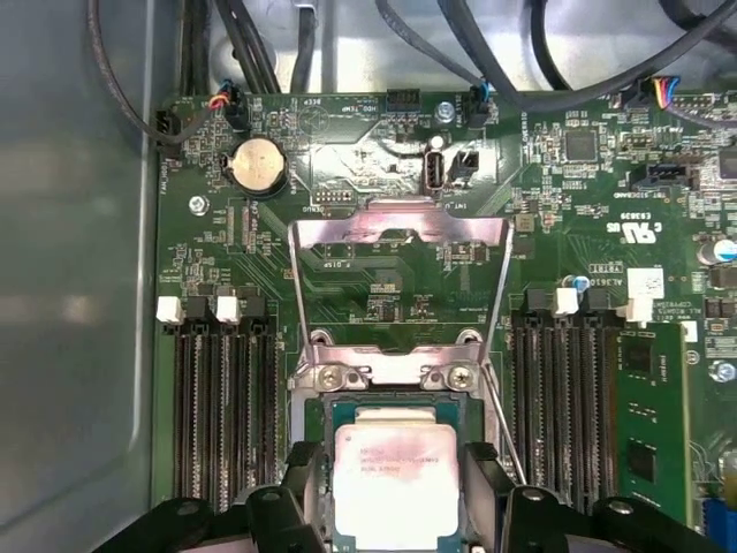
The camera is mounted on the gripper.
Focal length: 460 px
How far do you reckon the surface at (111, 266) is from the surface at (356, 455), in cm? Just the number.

10

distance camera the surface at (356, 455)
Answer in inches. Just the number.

6

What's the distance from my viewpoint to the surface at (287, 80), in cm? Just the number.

19

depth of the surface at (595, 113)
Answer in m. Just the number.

0.17

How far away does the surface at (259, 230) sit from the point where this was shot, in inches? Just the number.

7

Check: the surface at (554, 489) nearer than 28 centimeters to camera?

yes

